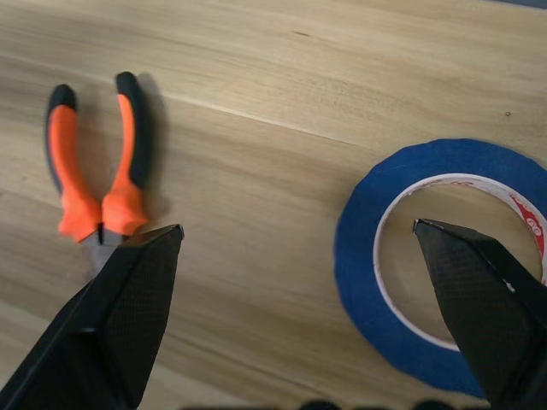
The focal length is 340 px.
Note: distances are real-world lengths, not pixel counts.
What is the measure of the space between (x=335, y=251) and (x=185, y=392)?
100mm

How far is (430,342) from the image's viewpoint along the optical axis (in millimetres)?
149

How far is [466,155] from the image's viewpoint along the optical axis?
166mm

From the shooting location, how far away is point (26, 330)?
6.93 inches

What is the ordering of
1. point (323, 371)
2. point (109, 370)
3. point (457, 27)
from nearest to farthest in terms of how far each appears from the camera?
point (109, 370)
point (323, 371)
point (457, 27)

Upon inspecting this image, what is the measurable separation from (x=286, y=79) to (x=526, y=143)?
0.423 ft

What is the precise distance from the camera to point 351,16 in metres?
0.193

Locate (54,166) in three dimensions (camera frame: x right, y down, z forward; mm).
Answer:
(-111, -20, 172)

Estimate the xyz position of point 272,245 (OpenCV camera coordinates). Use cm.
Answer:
(0.1, 2.0, 17.1)

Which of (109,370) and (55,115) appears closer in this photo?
(109,370)

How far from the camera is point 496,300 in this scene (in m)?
0.067

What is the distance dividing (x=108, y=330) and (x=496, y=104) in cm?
20.2

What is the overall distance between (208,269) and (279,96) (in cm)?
10.1

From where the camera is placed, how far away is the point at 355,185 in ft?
0.558

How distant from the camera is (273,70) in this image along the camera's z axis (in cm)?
19.1

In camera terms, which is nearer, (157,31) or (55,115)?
(55,115)

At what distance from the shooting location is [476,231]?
3.33 inches
